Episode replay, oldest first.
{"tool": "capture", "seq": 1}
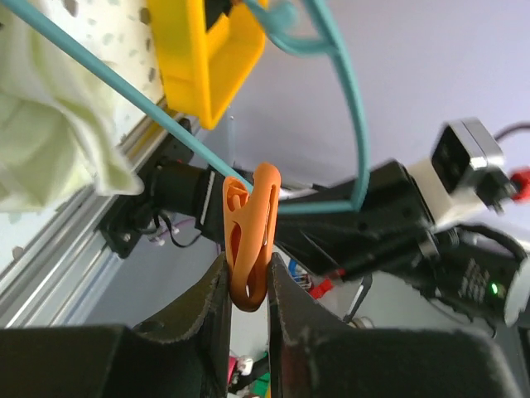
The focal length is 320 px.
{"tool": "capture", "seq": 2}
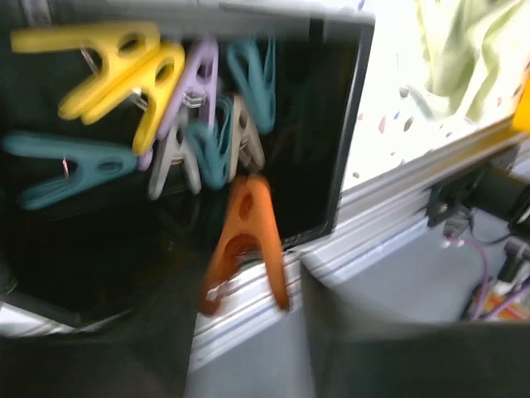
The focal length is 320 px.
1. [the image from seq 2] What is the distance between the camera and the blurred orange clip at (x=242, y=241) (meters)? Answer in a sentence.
It's about 0.133 m away.
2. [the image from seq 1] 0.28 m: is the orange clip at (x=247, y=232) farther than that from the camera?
no
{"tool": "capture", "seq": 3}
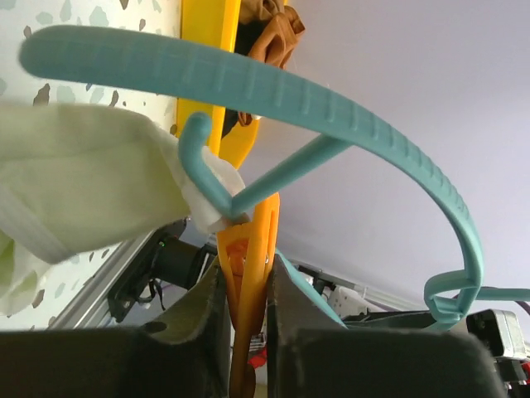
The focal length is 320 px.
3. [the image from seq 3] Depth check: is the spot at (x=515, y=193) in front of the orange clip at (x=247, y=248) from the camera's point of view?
no
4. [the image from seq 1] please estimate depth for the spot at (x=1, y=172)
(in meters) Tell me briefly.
Approximately 0.207 m.
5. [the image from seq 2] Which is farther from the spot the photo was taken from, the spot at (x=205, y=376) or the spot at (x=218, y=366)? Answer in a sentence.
The spot at (x=218, y=366) is further.
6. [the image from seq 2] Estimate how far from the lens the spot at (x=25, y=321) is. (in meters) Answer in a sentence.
I'd estimate 0.196 m.
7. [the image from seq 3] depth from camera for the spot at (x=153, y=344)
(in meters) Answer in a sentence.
It's roughly 0.042 m from the lens.
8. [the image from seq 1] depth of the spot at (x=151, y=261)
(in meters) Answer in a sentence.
That's 0.460 m.
